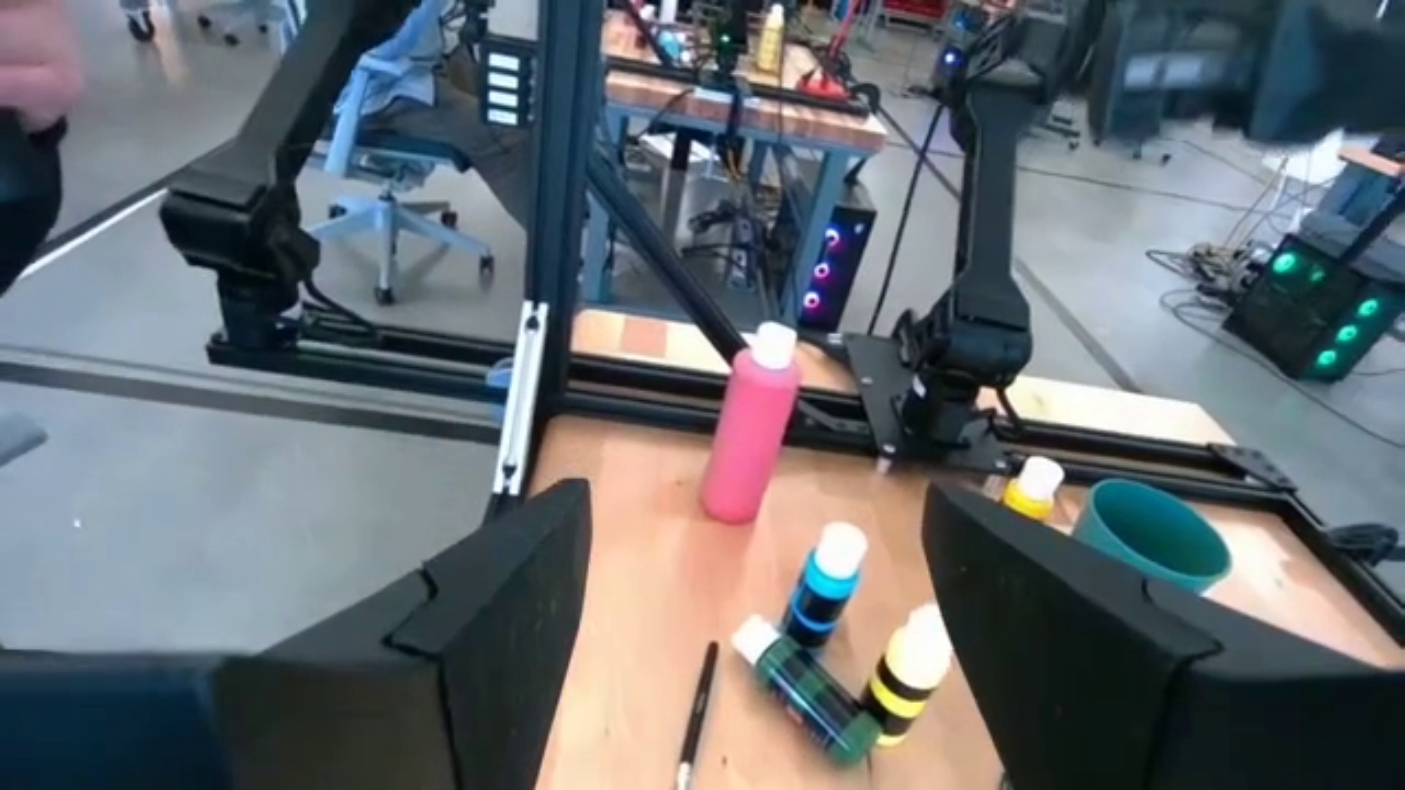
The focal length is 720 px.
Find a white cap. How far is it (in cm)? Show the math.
Position in the image: (841, 549)
Edges: (828, 576), (851, 526)
Apparent size = sqrt((851 - 828)^2 + (576 - 526)^2) = 55 px
Physical size ≈ 3.3 cm
Distance = focal length * physical size / apparent size = 720 * 3.3 / 55 = 43.2 cm
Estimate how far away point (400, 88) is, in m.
1.863
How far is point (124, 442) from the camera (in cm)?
159.0
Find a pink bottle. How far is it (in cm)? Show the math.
Position in the image: (762, 385)
Edges: (721, 414), (785, 431)
Apparent size = sqrt((785 - 721)^2 + (431 - 414)^2) = 66 px
Physical size ≈ 4.7 cm
Distance = focal length * physical size / apparent size = 720 * 4.7 / 66 = 51.3 cm
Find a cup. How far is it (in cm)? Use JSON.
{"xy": [1138, 525], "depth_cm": 48.6}
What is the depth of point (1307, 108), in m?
0.291
